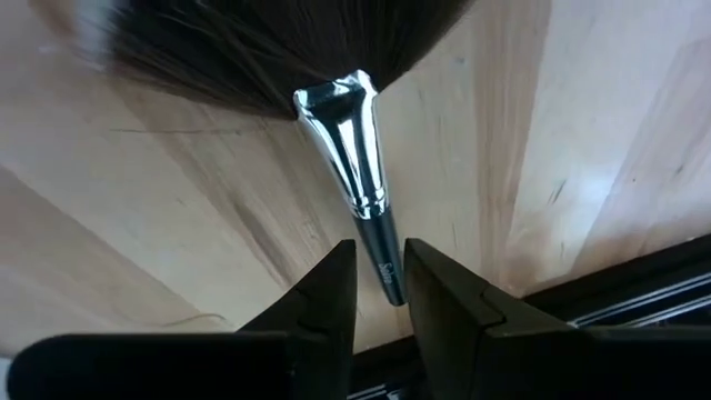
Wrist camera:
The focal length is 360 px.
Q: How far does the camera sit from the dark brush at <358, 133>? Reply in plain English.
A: The camera sees the dark brush at <358, 133> at a depth of 8.8cm.
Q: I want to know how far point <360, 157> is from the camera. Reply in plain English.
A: The z-distance from the camera to point <360, 157> is 9.3cm.
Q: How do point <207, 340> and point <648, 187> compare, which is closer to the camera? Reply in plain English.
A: Point <207, 340> and point <648, 187> differ in depth, and the closer of them is point <207, 340>.
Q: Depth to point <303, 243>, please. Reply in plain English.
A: The z-distance from the camera to point <303, 243> is 13.5cm.
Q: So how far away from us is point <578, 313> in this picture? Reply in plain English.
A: Point <578, 313> lies at roughly 21.9cm from the camera.
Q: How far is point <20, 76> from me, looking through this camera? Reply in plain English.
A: The camera depth at point <20, 76> is 7.2cm.
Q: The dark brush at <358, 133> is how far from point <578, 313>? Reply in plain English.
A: The straight-line distance between point <578, 313> and the dark brush at <358, 133> is 20.7cm.
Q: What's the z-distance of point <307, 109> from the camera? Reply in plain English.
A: Looking through the camera, point <307, 109> is about 8.2cm away.
